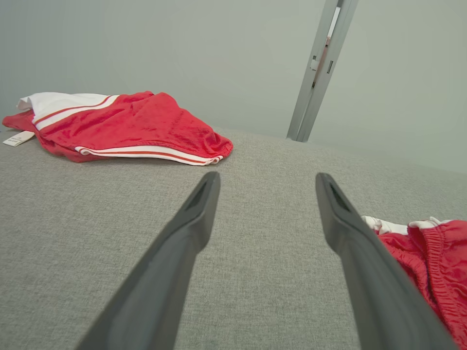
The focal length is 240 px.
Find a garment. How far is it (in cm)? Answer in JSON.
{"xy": [90, 127], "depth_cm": 32.6}
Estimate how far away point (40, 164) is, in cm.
27.0
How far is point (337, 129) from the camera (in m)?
0.79
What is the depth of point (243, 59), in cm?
66.9
